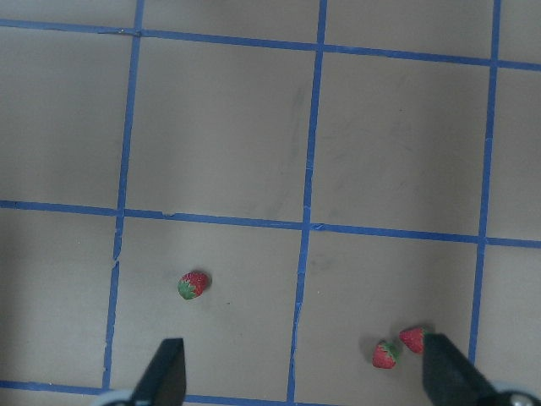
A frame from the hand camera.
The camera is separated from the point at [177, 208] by 515 millimetres.
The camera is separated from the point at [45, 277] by 511 millimetres.
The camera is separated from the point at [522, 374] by 524 millimetres.
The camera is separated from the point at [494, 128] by 522 millimetres.
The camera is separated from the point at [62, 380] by 512 millimetres.
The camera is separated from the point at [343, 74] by 518 millimetres.
